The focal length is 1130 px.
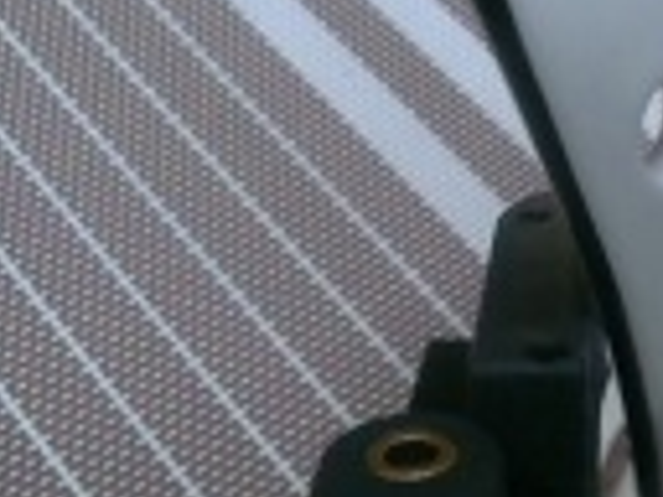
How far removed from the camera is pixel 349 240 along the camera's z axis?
0.206m

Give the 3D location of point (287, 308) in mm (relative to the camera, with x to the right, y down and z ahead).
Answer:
(-6, 10, 200)

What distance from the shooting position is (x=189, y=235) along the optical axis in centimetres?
20.7

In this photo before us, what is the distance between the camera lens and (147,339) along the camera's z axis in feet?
0.647

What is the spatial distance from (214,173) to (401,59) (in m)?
0.044

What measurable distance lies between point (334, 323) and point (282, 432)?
21 millimetres

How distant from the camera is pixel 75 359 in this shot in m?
0.196

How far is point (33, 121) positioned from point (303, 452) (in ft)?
0.266

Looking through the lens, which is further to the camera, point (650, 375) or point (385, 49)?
point (385, 49)

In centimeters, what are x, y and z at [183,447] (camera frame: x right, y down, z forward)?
(-2.2, 3.2, 18.8)

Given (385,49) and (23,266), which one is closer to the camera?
(23,266)

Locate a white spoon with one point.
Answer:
[634,132]

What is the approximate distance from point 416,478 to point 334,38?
16.9 cm

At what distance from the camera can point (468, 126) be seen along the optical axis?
0.716 ft

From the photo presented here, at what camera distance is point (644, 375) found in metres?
0.086

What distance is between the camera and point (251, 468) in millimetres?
186

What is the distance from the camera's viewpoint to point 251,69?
22.6 cm
